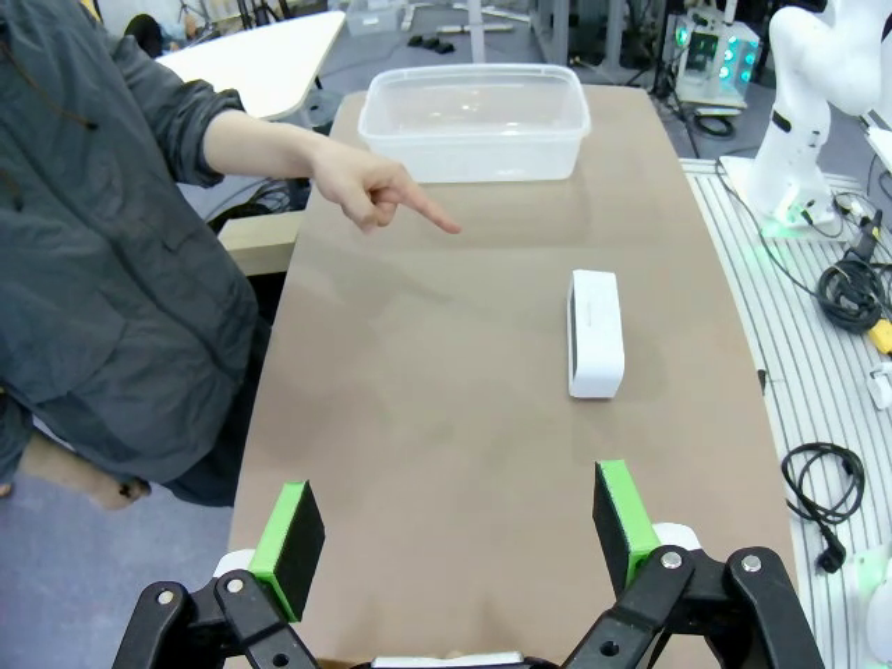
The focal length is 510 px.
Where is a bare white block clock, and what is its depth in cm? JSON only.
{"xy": [597, 331], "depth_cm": 49.9}
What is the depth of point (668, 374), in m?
0.545
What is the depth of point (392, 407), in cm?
54.9
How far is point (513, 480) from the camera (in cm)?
49.6
